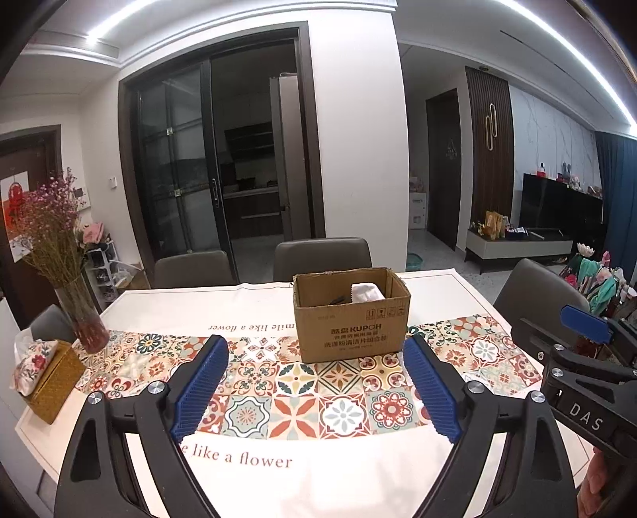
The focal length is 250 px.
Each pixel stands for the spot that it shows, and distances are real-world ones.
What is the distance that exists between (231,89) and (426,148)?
10.062 feet

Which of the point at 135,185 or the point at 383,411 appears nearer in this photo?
the point at 383,411

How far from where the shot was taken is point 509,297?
2.091 ft

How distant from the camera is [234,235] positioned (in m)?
3.630

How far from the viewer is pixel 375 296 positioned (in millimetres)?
510

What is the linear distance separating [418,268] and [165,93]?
2553 mm

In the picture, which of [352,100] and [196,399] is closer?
[196,399]

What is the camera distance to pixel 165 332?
0.633 m

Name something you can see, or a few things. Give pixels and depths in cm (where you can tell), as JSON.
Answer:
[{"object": "woven tissue box", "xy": [45, 378]}, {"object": "brown cardboard box", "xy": [352, 325], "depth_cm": 47.0}, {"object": "patterned tablecloth", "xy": [302, 403], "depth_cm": 42.0}]

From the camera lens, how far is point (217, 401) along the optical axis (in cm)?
42.2

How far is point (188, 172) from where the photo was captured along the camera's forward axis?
1.538 m

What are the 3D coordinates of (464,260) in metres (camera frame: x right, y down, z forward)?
(1.771, -0.121, 2.528)

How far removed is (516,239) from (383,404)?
271.6 centimetres

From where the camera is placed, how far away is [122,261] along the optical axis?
66.77 inches

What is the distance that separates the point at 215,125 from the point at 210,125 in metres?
2.163

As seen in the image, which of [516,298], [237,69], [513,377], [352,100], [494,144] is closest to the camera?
[513,377]

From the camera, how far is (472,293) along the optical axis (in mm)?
690

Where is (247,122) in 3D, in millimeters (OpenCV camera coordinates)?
(-1008, -2192, 3030)
